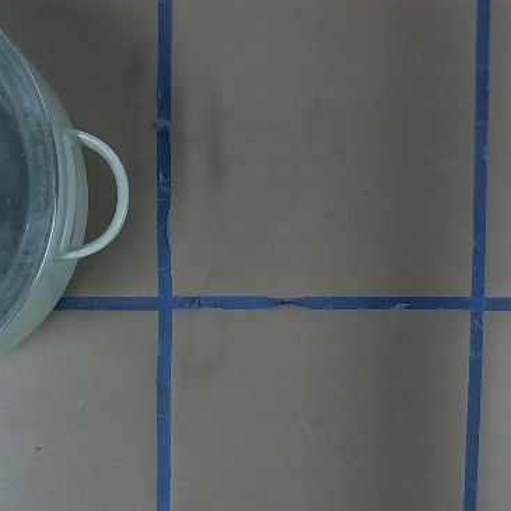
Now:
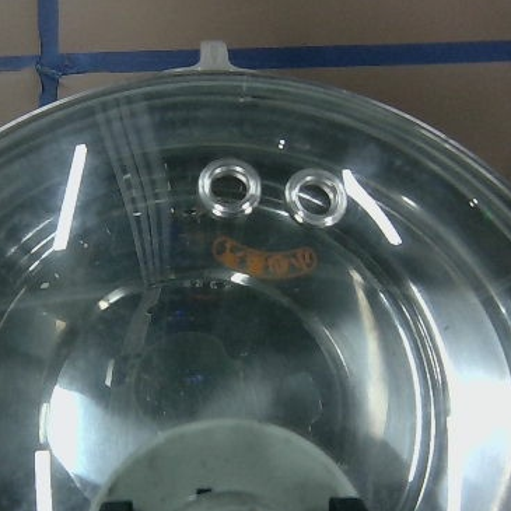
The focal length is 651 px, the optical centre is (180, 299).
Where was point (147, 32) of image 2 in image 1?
out of view
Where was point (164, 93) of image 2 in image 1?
out of view
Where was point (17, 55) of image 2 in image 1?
out of view
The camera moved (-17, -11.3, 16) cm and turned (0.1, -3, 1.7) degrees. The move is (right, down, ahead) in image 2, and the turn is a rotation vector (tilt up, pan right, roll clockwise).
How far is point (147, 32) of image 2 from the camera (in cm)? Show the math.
Match in image 1: out of view, so can't triangulate
Estimated depth ≈ 30.9 cm
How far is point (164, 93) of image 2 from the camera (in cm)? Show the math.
Match in image 1: out of view, so can't triangulate
Estimated depth ≈ 18.4 cm
